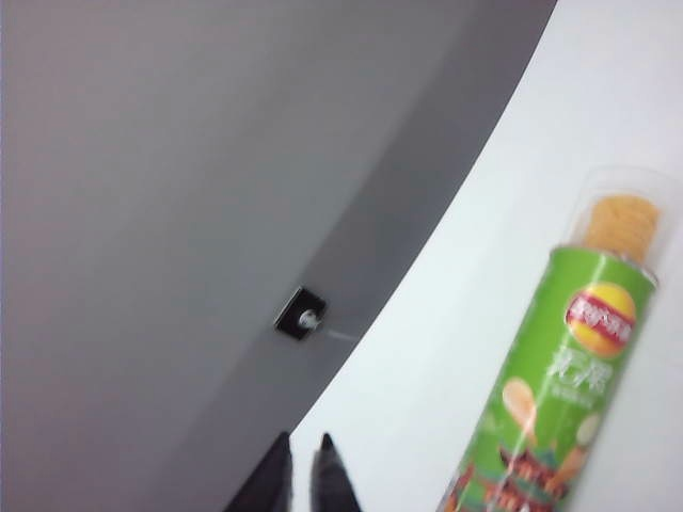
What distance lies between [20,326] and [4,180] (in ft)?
0.571

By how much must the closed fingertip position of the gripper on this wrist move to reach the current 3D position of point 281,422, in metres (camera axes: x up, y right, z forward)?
(-0.290, -0.128, 0.866)

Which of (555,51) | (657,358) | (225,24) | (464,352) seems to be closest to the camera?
(657,358)

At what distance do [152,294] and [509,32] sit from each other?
0.860 m

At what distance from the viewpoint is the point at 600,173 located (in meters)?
0.404

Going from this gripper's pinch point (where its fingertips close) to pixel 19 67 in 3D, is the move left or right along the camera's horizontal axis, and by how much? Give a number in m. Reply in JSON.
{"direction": "left", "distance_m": 0.326}

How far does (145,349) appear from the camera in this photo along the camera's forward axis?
695mm

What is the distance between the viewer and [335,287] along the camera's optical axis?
922 mm

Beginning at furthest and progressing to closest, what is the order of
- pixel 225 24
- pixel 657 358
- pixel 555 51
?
1. pixel 225 24
2. pixel 555 51
3. pixel 657 358

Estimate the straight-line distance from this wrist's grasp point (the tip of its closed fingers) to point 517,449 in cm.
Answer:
22.3

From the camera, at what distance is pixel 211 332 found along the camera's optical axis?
764mm

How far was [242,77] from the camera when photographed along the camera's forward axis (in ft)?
2.132

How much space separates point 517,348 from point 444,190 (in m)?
0.773

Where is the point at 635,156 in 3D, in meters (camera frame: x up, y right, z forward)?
(0.082, 0.231, 0.396)

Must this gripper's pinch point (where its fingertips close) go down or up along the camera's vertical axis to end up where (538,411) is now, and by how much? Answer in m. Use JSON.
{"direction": "down", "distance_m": 0.051}

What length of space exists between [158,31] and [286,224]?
1.074 ft

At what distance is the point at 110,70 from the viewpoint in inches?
21.51

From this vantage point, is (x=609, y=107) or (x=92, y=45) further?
(x=92, y=45)

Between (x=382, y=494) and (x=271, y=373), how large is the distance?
54.7cm

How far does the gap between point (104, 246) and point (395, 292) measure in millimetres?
385

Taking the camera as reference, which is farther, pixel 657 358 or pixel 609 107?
pixel 609 107

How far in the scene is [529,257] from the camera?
400mm

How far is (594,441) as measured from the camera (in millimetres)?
322

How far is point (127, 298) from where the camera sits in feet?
2.130

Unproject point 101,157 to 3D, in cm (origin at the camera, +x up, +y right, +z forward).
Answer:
(11.7, -29.1, 57.0)

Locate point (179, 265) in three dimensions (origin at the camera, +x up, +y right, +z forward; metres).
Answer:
(-0.011, -0.241, 0.685)

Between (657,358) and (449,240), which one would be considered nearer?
(657,358)
